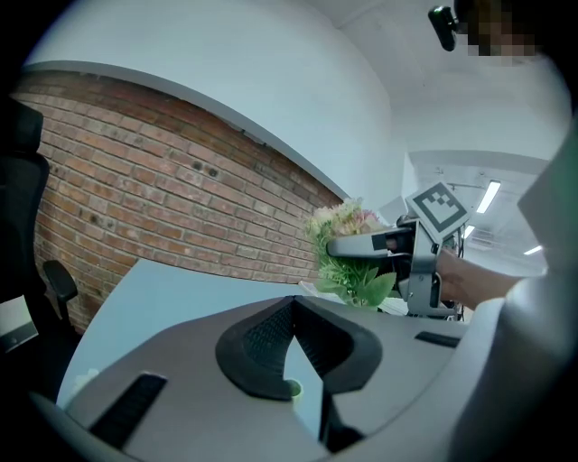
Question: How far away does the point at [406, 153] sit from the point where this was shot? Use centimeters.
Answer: In this image, the depth of the point at [406, 153] is roughly 89.9 cm.

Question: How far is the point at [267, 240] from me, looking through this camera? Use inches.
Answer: From where the picture was taken, the point at [267, 240] is about 28.1 in away.

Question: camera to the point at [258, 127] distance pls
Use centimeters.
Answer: The point at [258, 127] is at a depth of 46.4 cm.

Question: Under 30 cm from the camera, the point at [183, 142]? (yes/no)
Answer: No.

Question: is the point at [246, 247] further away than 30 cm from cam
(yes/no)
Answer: Yes.

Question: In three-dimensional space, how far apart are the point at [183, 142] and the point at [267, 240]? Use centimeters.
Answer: In the real scene, the point at [183, 142] and the point at [267, 240] are separated by 60.2 cm, point to point.

